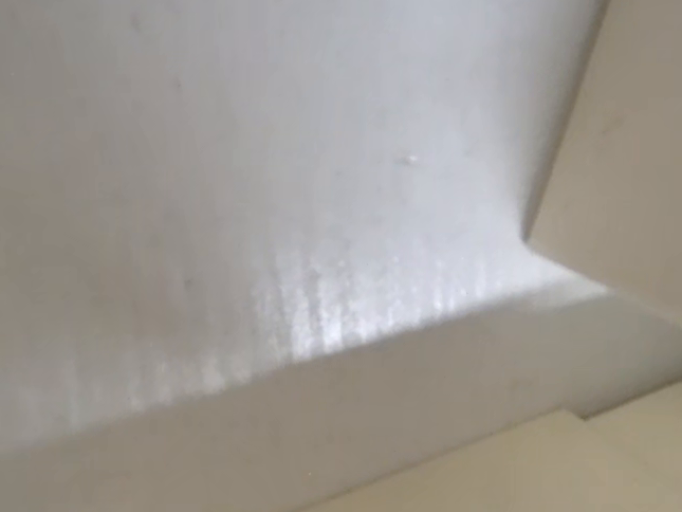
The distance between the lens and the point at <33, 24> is 2.6 inches.
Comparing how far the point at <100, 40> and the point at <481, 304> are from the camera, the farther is the point at <481, 304>.
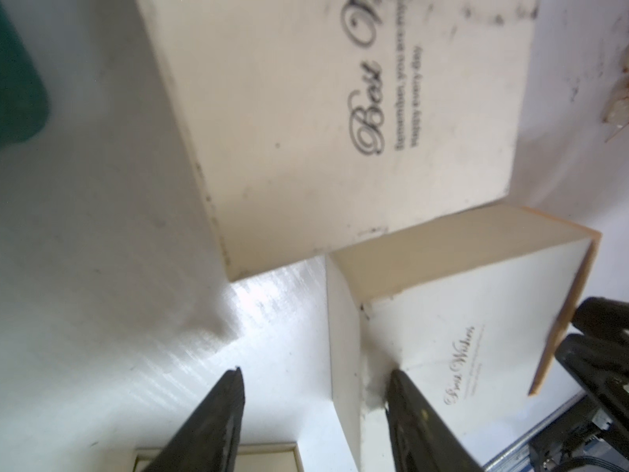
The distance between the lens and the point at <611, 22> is 4.2 inches.
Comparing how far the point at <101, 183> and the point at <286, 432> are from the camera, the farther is the point at <286, 432>.
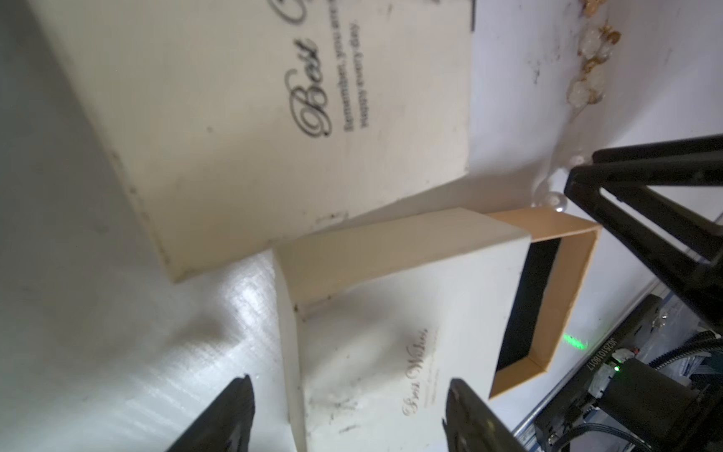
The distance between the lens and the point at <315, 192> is 2.4 inches.
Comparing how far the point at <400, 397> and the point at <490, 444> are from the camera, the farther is the point at <400, 397>.
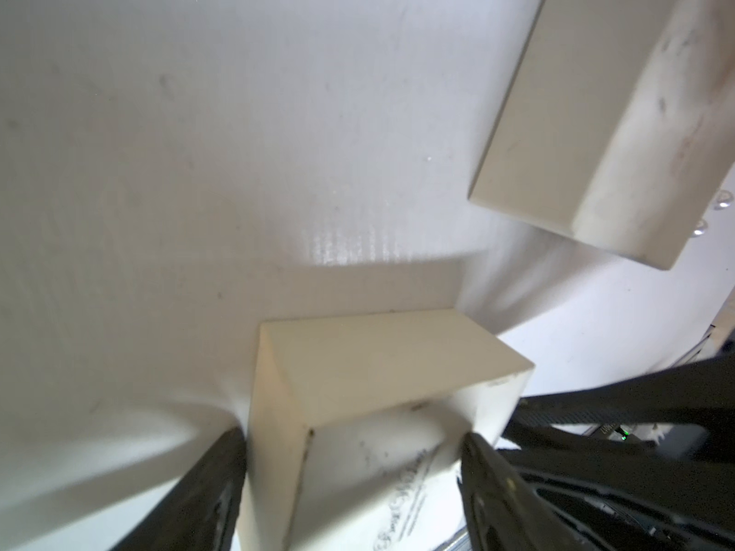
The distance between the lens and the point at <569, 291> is 6.8 inches.
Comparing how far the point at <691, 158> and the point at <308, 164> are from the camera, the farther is the point at <691, 158>.
